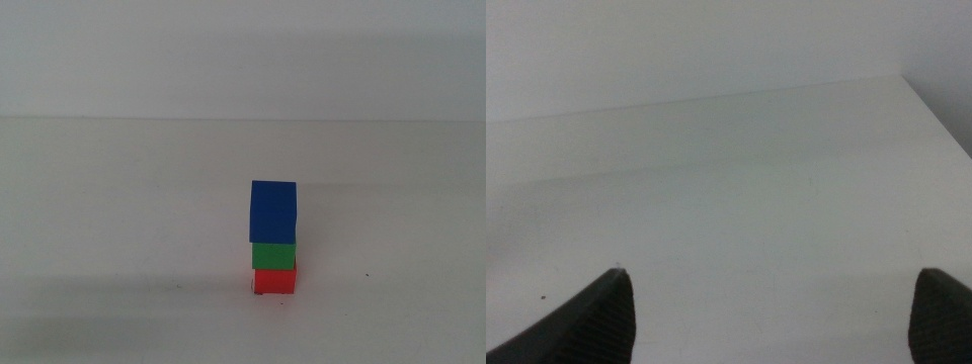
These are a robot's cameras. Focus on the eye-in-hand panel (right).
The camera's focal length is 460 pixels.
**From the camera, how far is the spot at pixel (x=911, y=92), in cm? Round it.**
The depth is 57 cm.

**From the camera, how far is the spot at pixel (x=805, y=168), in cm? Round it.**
The depth is 45 cm.

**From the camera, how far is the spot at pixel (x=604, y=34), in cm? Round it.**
The depth is 58 cm.

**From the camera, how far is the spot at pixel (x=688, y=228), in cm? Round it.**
The depth is 39 cm.

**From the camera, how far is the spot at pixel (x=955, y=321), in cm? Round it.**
The depth is 10 cm.

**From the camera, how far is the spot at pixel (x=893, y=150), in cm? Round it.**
The depth is 46 cm.

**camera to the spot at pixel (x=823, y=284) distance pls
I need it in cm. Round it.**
Estimated at 32 cm.

